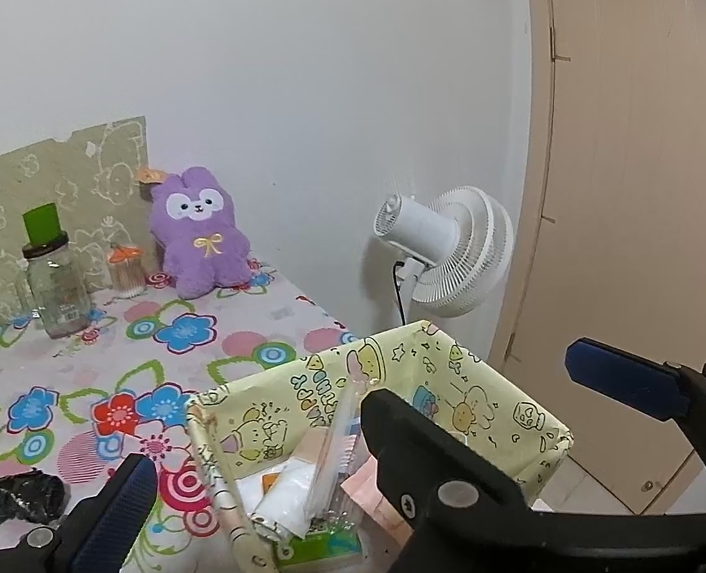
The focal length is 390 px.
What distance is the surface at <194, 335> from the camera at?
Roughly 17.5 in
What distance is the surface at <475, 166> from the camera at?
Roughly 40.3 in
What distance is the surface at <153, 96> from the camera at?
Roughly 20.3 in
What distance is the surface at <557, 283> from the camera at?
Roughly 42.9 in
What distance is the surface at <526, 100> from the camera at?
Roughly 41.2 in
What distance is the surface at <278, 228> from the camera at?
Roughly 29.5 in
